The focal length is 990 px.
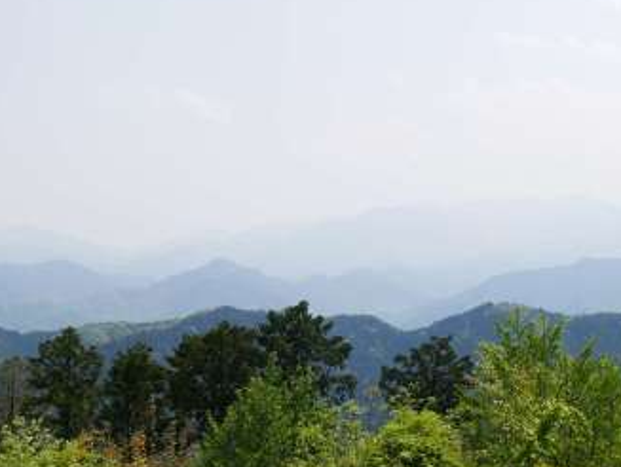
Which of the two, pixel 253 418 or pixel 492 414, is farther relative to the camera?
pixel 253 418

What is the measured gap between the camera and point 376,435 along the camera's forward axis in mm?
24090

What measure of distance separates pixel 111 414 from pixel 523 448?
52417 millimetres

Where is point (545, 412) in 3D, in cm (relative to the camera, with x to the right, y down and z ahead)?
(492, 375, 2033)

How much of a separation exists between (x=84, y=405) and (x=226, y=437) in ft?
116

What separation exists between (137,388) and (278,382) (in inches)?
1180

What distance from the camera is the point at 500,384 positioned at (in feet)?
78.2

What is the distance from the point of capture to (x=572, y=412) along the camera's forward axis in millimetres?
21363

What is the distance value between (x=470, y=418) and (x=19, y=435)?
469 inches

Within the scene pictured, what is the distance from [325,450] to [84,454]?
1027 centimetres

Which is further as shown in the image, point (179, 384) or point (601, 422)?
point (179, 384)

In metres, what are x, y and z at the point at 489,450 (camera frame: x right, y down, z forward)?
(3.74, 4.56, 20.37)

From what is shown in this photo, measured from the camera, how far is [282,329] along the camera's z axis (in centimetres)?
7567

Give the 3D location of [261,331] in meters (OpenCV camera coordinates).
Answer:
(-3.76, 7.55, 75.84)

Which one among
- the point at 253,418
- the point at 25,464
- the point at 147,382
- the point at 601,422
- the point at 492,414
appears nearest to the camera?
the point at 25,464

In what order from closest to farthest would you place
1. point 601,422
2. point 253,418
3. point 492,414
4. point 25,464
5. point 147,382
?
point 25,464, point 492,414, point 601,422, point 253,418, point 147,382

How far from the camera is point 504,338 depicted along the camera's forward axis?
28.8 meters

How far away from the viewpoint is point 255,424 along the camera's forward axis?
34350mm

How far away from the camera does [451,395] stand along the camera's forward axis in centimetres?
7258

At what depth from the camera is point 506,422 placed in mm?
20575

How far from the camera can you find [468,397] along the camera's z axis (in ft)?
87.8

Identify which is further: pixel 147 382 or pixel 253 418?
pixel 147 382

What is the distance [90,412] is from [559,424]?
51525mm
